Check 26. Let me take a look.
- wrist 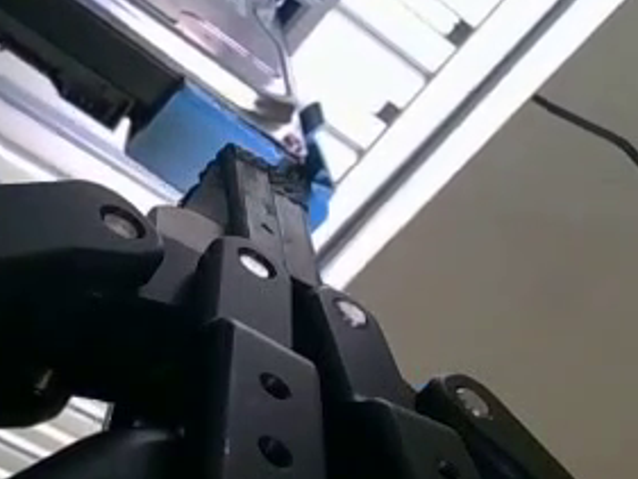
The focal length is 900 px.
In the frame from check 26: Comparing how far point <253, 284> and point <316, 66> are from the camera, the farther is point <316, 66>.
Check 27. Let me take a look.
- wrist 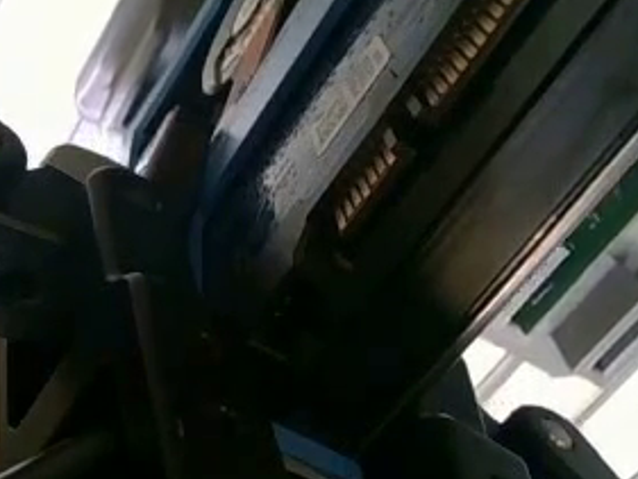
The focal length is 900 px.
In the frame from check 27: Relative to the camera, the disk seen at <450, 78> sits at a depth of 10cm.
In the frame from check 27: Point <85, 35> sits 27cm from the camera.
